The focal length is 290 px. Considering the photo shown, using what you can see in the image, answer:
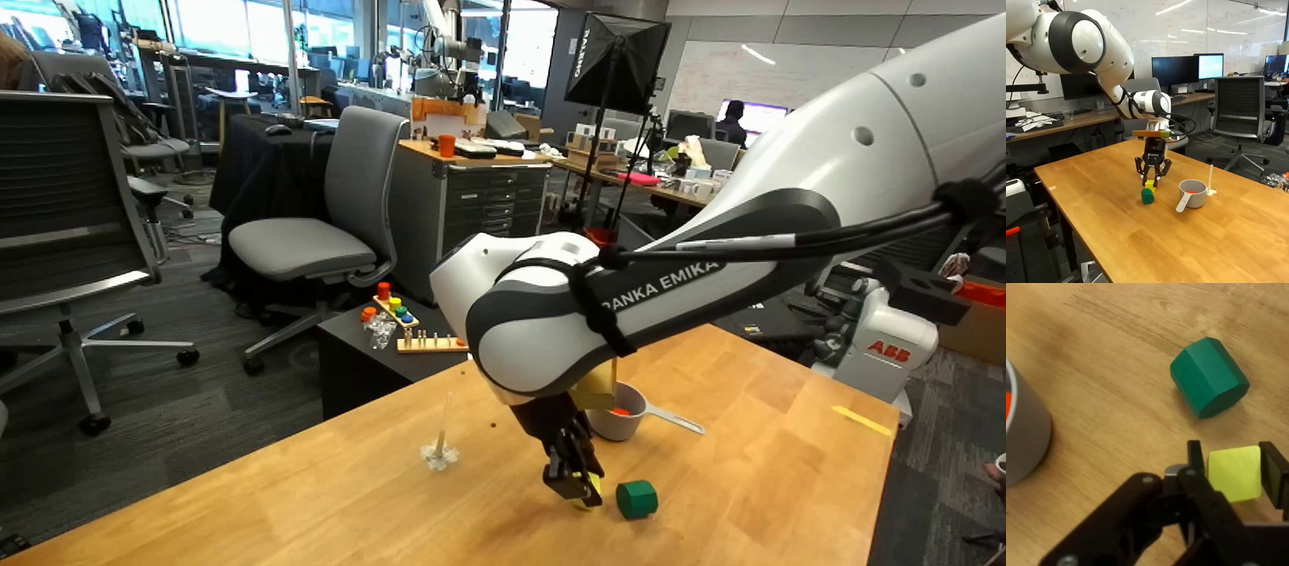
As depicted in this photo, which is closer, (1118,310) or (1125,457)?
(1125,457)

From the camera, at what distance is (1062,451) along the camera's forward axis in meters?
0.202

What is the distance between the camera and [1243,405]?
0.196 meters

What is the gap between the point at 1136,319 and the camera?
0.748 ft

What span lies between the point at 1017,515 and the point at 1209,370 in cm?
15.1

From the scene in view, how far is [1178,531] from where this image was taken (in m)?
0.177

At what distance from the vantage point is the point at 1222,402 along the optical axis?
0.176 metres

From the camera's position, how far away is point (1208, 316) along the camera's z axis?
22.1 cm

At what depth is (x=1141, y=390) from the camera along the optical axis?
0.686 feet

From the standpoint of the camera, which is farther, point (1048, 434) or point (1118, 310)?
point (1118, 310)

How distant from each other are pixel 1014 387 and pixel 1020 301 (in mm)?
128

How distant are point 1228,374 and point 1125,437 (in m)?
0.081

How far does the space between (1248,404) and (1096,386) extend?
4.29 inches

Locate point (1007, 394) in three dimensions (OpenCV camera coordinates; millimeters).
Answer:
(-84, -18, 184)

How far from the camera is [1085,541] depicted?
8.8 cm

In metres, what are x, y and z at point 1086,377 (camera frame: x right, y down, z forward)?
(-0.044, -0.034, 0.217)

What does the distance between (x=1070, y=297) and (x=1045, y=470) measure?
0.140 metres

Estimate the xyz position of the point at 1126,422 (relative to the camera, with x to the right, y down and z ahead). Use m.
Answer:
(-0.014, -0.001, 0.203)

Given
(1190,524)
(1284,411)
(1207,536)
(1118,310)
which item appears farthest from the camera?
(1118,310)

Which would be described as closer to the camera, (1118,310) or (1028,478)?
(1028,478)

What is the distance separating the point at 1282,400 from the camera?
0.636 ft

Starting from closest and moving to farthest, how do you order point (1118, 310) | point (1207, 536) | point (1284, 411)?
1. point (1207, 536)
2. point (1284, 411)
3. point (1118, 310)

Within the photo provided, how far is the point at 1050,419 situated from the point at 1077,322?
0.264 ft
